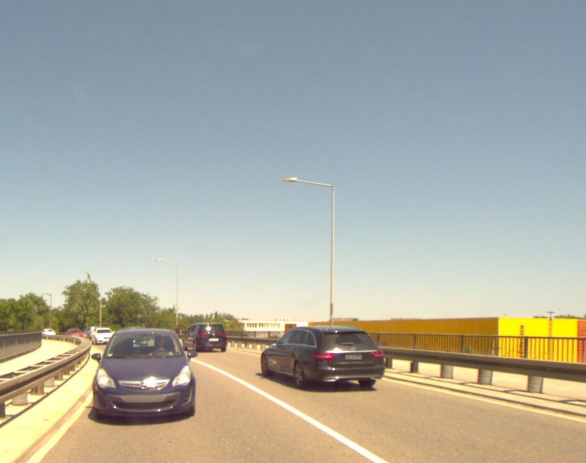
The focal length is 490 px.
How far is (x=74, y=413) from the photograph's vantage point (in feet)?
26.8

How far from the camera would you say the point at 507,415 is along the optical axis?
341 inches

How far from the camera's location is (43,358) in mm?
19322

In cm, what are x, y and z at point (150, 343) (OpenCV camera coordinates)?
(-258, 197, 852)

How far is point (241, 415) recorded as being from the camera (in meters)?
8.29

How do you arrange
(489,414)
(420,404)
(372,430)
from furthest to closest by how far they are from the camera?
(420,404), (489,414), (372,430)

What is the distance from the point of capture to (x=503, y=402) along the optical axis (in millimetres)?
9682

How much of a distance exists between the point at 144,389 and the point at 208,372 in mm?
8931

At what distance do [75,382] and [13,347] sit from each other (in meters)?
7.09

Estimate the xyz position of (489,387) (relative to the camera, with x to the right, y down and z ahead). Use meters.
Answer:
(4.07, 3.36, 11.29)

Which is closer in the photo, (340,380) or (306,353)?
(340,380)

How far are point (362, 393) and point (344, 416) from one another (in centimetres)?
272

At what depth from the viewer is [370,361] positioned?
10.1m

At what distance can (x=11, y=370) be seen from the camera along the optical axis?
45.2 feet

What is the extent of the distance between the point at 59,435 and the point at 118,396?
3.64 feet

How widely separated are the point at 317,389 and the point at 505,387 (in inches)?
164

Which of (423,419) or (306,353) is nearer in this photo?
(423,419)

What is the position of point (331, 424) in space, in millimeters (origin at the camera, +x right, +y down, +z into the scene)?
(611, 2983, 7622)

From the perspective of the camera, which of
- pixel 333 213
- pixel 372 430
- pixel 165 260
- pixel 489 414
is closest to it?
pixel 372 430

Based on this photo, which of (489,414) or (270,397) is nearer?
(489,414)

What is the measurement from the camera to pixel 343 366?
9915 millimetres

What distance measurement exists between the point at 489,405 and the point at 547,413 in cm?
112

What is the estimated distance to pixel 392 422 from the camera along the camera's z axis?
800cm
